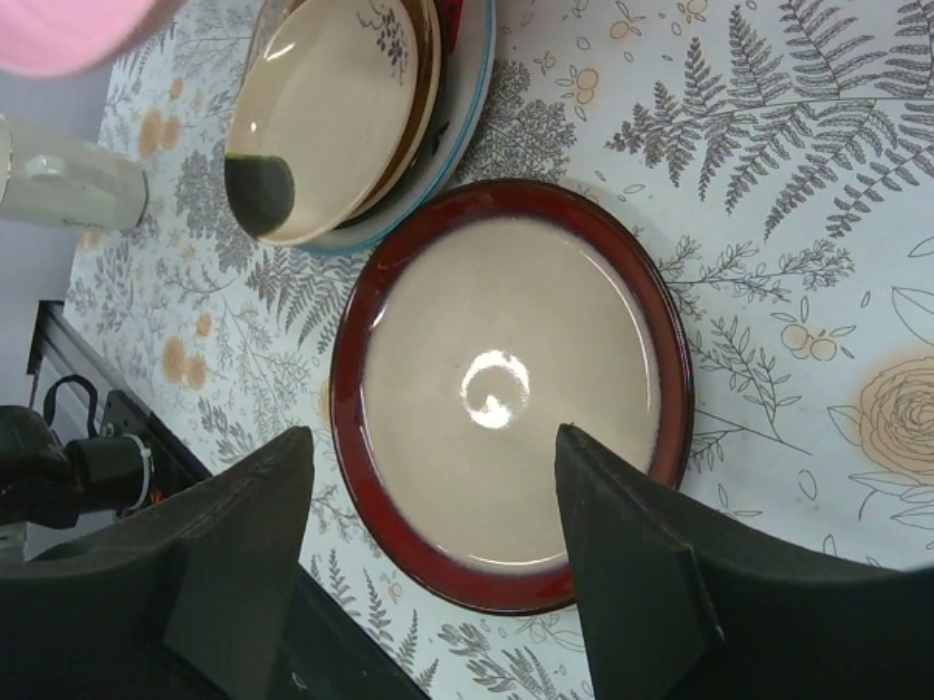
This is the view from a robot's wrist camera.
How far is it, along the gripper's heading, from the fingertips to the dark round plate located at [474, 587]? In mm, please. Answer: Roughly 23 mm.
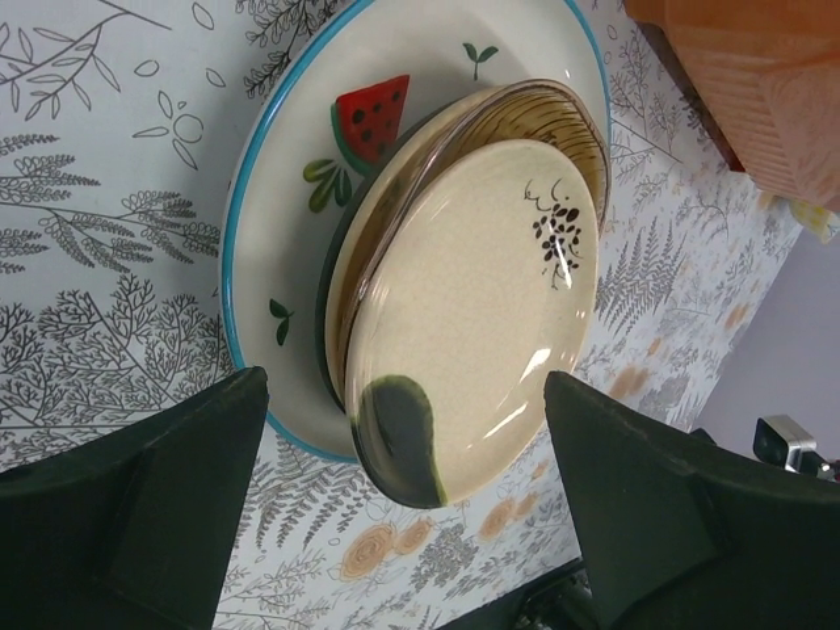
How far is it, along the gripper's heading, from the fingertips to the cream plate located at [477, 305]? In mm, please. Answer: Roughly 60 mm.
